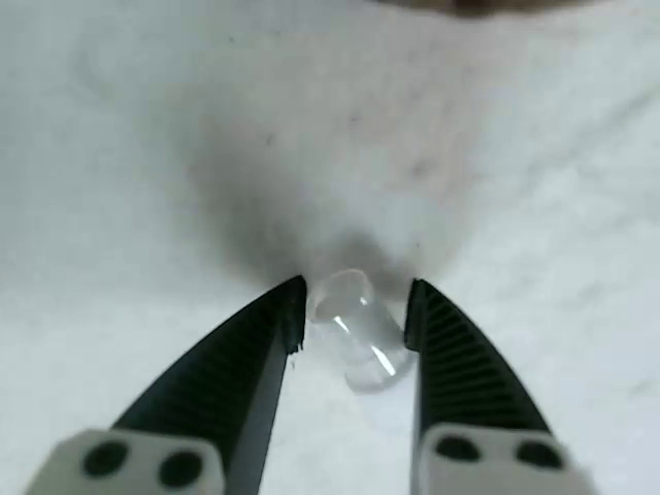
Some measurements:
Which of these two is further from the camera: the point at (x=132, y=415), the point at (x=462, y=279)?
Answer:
The point at (x=462, y=279).
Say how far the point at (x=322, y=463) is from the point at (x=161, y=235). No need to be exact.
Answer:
About 0.11 meters.
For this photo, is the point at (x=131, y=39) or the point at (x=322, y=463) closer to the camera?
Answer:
The point at (x=131, y=39).
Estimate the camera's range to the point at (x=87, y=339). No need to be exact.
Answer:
About 0.14 meters.
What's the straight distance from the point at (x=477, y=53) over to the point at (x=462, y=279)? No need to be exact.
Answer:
About 0.07 meters.
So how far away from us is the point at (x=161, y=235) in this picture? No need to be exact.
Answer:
About 0.13 meters.
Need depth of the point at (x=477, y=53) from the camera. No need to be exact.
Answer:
About 0.12 meters.
